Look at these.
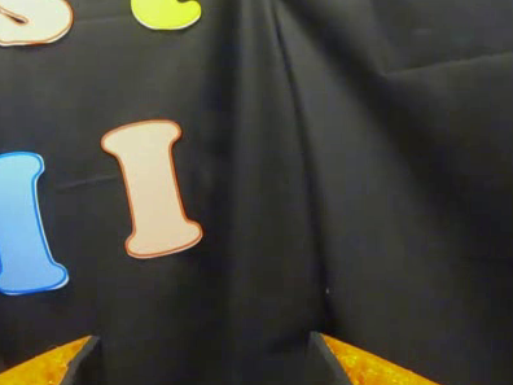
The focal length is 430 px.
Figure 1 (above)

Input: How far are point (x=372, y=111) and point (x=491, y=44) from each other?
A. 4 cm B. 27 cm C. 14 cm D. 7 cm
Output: B.
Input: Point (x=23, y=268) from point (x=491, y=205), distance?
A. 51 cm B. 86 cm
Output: B.
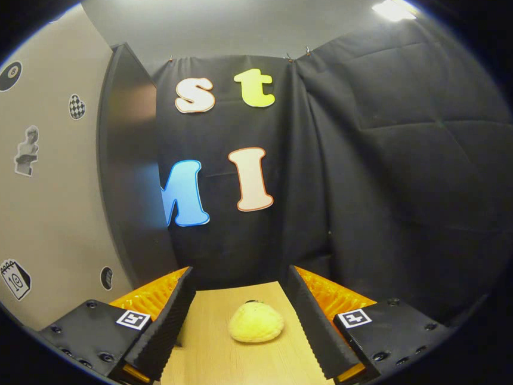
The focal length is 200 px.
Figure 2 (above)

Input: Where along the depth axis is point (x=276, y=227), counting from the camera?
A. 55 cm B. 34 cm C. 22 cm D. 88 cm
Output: D.
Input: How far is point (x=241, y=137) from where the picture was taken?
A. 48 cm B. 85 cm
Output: B.
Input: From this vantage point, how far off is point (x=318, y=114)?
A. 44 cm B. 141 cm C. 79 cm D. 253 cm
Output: C.
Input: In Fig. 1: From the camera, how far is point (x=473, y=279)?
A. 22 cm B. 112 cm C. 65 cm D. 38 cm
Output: C.
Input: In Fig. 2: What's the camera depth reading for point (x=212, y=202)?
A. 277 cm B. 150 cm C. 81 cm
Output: C.
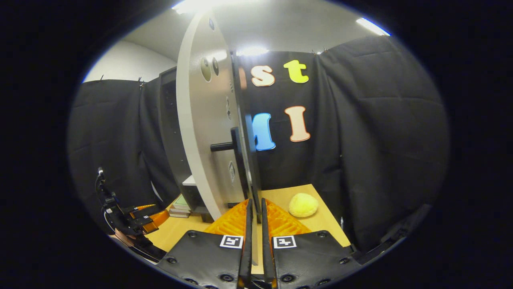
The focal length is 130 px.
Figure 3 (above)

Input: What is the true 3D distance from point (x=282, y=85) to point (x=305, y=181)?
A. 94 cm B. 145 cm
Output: A.
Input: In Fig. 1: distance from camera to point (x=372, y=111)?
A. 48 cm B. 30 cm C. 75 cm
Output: C.
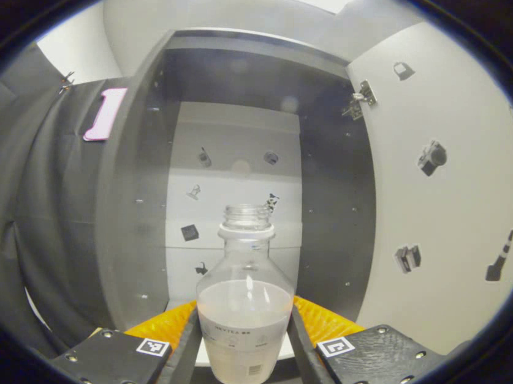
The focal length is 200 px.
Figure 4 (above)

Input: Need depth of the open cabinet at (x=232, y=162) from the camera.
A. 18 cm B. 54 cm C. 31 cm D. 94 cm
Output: B.
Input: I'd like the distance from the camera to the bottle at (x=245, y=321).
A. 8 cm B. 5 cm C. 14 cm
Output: A.
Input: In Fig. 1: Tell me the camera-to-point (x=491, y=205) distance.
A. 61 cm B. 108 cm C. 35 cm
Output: A.
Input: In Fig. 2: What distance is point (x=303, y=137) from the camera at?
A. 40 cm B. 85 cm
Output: B.
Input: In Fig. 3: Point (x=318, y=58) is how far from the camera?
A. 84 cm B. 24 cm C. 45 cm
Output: A.
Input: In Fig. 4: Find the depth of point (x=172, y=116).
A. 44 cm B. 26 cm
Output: A.
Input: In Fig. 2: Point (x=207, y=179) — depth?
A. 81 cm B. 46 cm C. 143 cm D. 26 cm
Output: A.
